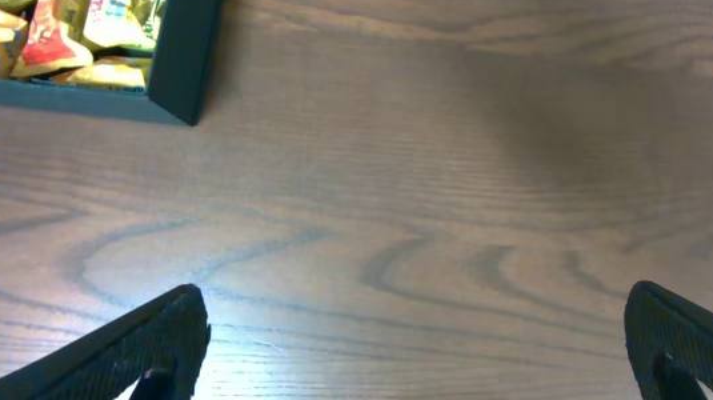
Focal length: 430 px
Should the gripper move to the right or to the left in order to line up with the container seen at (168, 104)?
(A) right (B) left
(B)
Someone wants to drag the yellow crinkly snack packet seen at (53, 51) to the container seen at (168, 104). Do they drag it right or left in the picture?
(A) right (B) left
(A)
